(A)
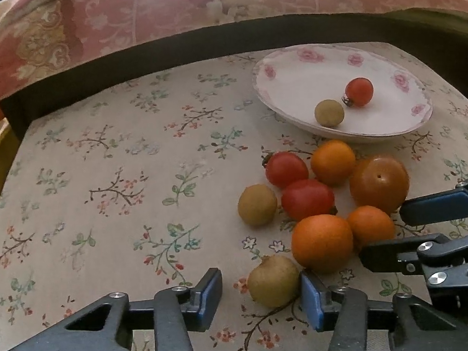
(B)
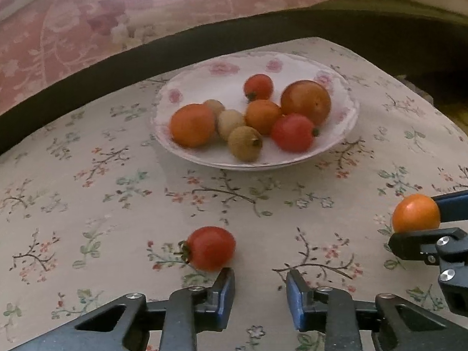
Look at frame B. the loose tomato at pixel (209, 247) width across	2.9 cm
